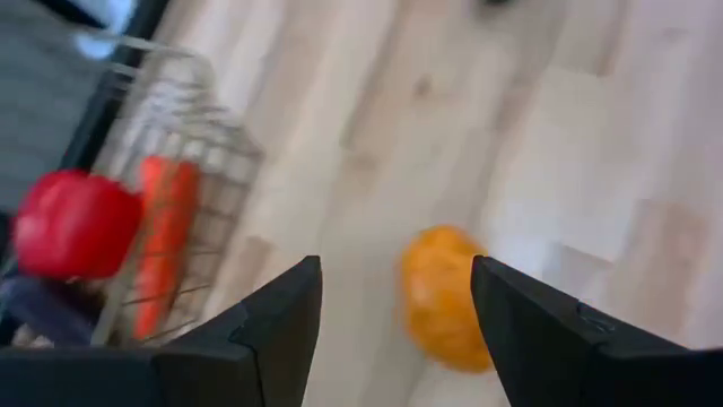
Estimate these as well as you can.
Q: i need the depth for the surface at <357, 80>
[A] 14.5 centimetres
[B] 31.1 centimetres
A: B
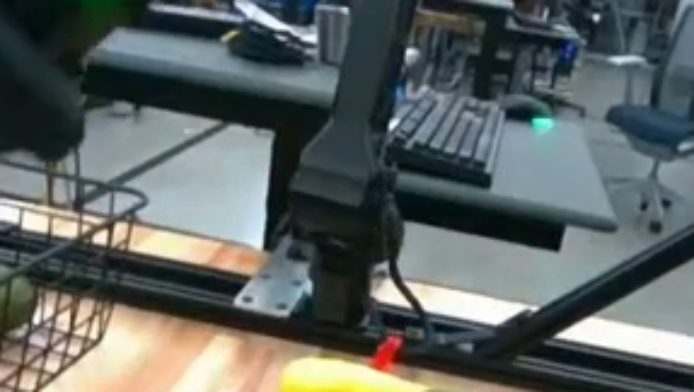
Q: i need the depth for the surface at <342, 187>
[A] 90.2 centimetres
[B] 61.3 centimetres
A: B
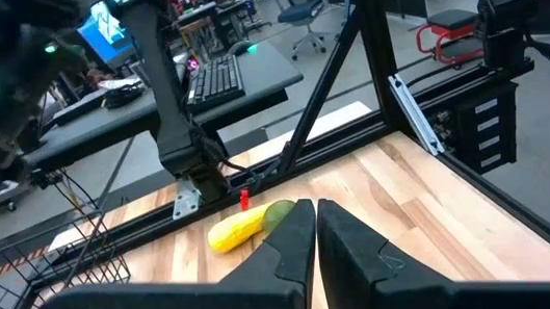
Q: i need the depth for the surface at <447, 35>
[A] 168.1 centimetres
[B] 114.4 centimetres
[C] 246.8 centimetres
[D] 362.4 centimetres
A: C
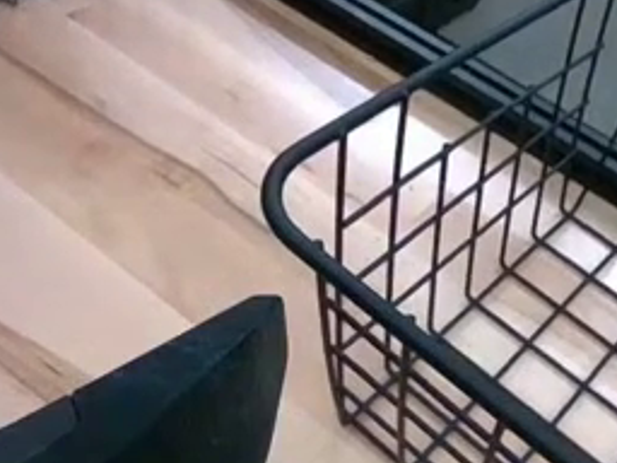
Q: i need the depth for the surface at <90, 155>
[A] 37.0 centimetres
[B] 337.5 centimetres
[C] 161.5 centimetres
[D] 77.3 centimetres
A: A
